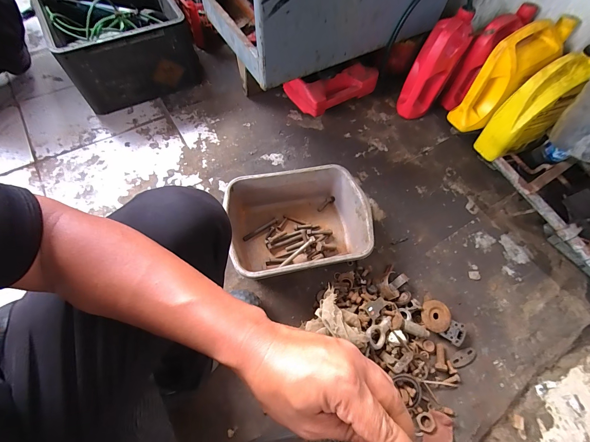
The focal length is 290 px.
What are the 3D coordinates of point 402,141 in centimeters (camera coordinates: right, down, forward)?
(34.3, -25.4, 91.2)

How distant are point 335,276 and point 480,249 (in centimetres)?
40.4

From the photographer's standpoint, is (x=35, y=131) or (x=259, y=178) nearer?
(x=259, y=178)

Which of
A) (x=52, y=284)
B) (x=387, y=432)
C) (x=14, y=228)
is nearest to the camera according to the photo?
(x=387, y=432)

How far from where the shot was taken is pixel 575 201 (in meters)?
0.672

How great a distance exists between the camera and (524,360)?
0.644 metres

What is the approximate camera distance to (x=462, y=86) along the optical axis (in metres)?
0.856

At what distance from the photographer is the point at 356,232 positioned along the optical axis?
0.725m

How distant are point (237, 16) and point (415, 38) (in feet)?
1.722

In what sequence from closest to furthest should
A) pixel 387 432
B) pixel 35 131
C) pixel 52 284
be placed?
1. pixel 387 432
2. pixel 52 284
3. pixel 35 131

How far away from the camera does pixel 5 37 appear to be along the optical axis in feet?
2.443

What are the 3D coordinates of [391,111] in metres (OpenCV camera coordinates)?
(0.323, -0.366, 0.955)

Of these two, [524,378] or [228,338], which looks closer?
[228,338]

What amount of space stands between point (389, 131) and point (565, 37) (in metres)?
0.447

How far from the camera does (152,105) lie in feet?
2.956

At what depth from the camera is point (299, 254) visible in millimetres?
737

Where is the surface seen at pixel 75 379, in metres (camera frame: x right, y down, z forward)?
(-0.222, 0.161, 0.290)

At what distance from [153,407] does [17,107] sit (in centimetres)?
91.9

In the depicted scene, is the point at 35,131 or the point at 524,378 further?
the point at 35,131

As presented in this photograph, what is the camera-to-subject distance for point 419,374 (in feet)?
2.020

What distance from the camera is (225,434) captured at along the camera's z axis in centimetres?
56.8

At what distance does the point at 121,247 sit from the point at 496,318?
2.630 ft

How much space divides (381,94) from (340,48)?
331 mm
